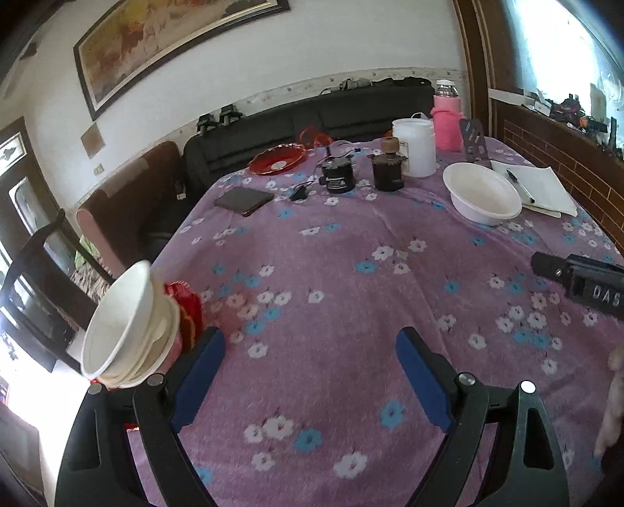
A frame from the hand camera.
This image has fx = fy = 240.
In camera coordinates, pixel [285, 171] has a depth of 56 cm.
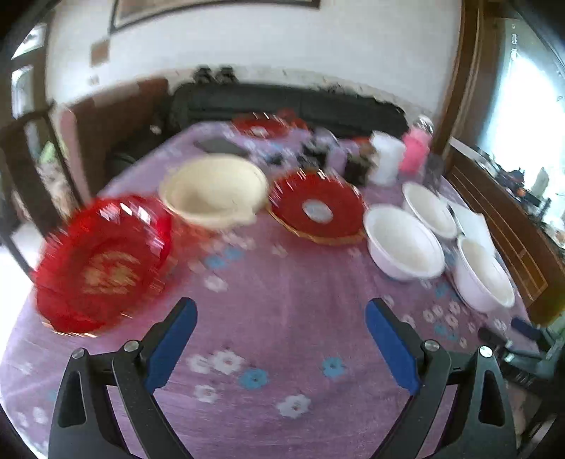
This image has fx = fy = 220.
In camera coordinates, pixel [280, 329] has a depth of 20 cm.
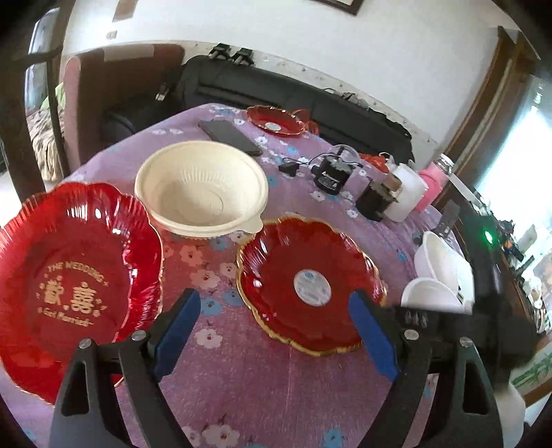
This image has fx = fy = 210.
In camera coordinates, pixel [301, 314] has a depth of 19 cm.
